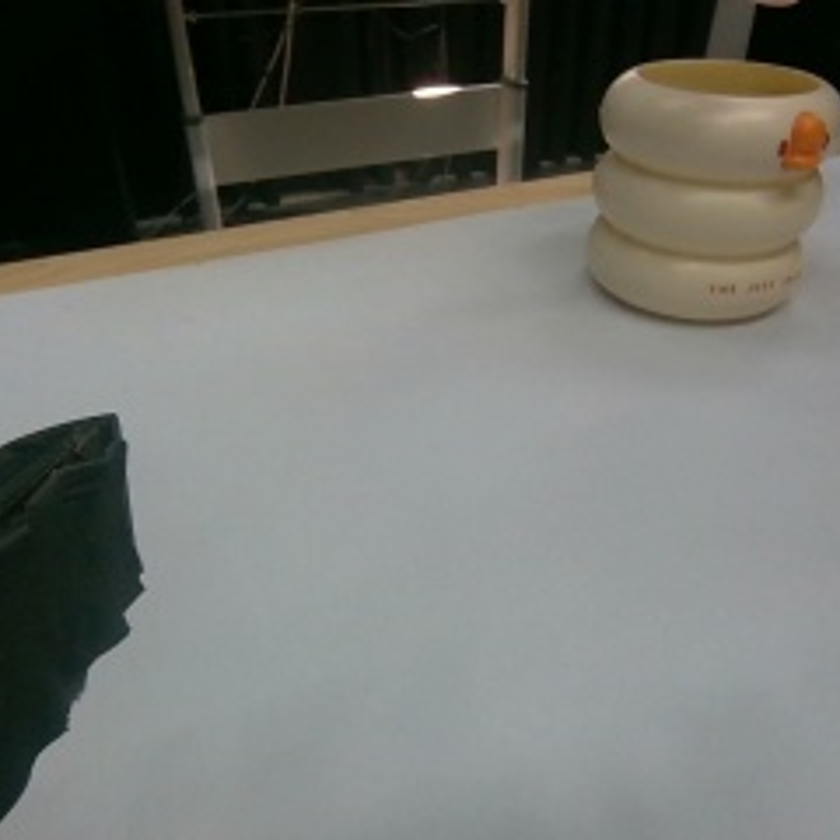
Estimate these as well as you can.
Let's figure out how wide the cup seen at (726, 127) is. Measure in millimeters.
95mm
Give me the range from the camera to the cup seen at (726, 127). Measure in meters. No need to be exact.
0.30m
